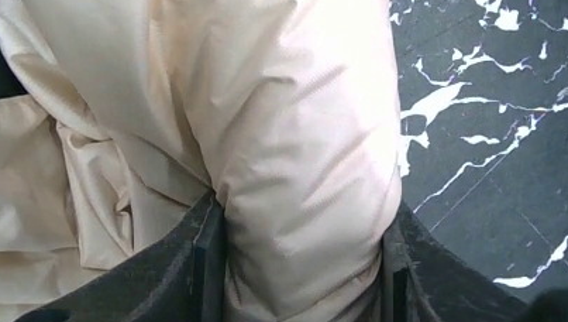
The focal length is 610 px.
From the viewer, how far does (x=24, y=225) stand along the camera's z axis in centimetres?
14.4

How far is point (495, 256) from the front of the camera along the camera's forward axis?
7.43 inches

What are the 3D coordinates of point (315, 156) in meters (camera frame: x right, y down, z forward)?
(0.006, -0.001, 0.110)

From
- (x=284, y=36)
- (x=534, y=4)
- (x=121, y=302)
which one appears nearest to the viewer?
(x=121, y=302)

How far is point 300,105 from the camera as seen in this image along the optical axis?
0.351ft

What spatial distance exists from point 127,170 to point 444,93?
0.090 meters

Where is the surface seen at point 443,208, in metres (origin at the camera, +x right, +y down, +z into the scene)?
(0.048, 0.014, 0.182)

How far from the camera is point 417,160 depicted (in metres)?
0.176

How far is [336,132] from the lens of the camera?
4.30 inches

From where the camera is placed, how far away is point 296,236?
11.3 centimetres

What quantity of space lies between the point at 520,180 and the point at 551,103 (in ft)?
0.083

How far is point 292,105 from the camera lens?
0.351 feet

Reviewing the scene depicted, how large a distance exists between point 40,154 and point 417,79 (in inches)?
3.91

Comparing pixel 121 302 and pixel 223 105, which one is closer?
pixel 121 302

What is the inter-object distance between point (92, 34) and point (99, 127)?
3.5cm

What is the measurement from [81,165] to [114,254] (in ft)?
0.075

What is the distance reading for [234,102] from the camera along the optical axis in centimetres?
11.0

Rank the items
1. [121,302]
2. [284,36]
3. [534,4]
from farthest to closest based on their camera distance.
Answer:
[534,4] > [284,36] > [121,302]

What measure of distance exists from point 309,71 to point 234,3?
17 millimetres

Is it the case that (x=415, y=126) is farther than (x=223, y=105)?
Yes

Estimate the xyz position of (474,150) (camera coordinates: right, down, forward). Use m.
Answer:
(0.057, -0.003, 0.179)

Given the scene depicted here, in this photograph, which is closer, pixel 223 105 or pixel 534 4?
pixel 223 105

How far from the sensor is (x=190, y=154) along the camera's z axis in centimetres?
12.6
